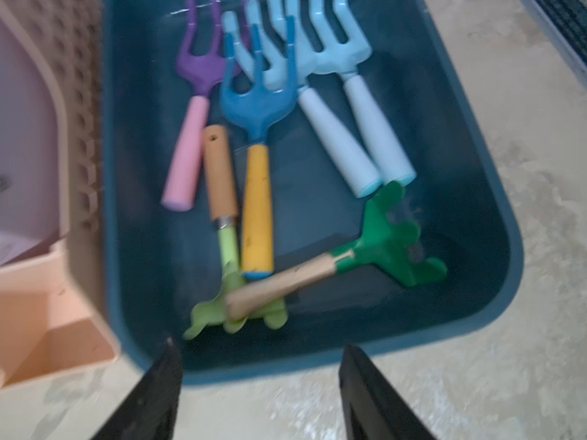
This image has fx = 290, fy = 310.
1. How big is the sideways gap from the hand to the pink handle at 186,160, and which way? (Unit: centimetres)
Left: 6.9 centimetres
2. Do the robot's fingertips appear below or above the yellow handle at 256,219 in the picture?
Below
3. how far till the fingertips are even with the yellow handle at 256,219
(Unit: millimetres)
About 136 millimetres
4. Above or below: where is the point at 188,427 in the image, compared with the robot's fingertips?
Below
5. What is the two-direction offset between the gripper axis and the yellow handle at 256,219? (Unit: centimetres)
Left: 0.6 centimetres and down: 2.2 centimetres
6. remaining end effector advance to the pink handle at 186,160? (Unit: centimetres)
About 17.8 centimetres
